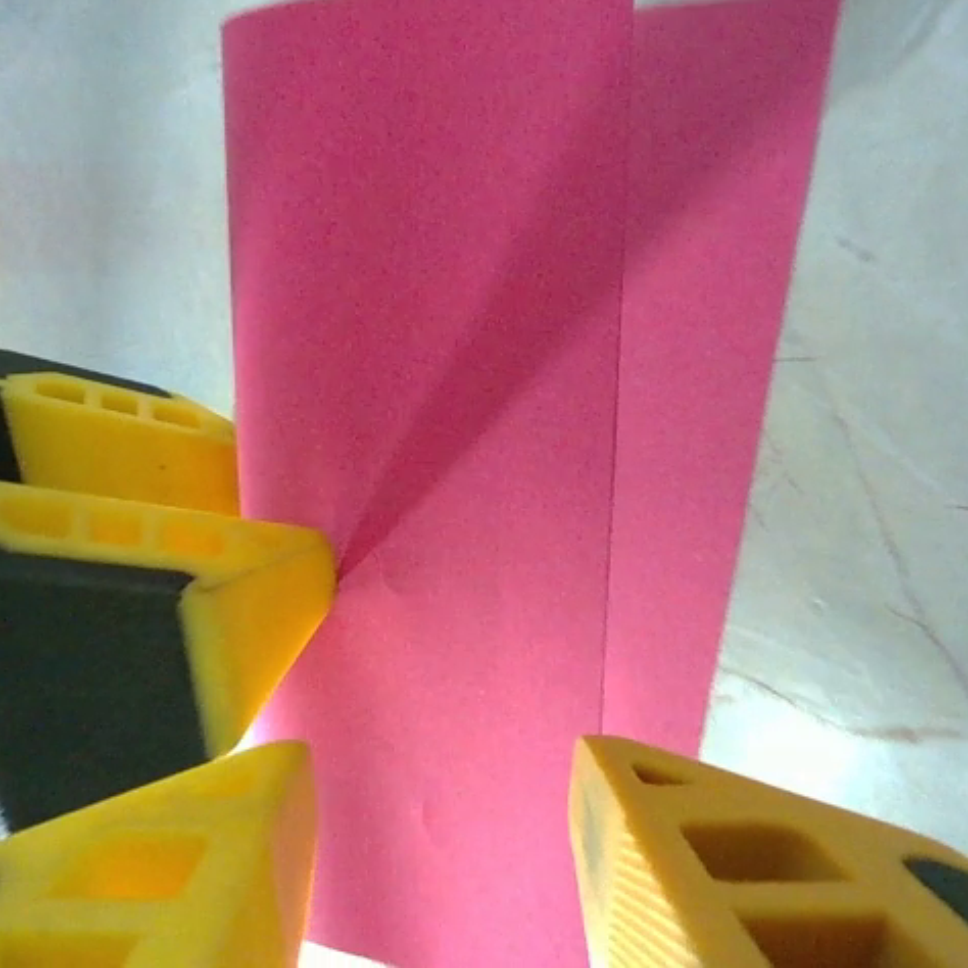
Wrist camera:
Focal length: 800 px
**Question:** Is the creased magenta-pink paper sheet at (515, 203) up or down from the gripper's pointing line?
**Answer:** Shift up.

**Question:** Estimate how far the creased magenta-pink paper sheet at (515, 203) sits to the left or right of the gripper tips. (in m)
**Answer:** Best guess: 0.012 m right.

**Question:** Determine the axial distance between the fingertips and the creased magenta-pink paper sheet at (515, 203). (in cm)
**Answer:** About 6.4 cm along the axis.

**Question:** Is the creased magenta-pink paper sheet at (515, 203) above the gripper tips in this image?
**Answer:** Yes.

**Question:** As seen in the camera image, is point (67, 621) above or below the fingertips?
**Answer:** In the camera image, point (67, 621) is above the fingertips.

